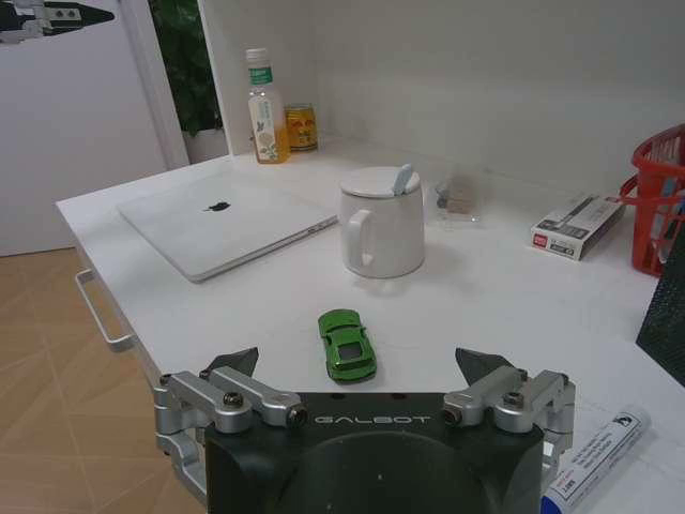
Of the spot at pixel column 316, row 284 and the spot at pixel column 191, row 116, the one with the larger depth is the spot at pixel column 191, row 116.
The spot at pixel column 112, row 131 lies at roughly 197 cm from the camera.
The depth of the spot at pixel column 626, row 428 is 25 cm.
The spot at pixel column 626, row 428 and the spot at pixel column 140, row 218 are 59 cm apart.
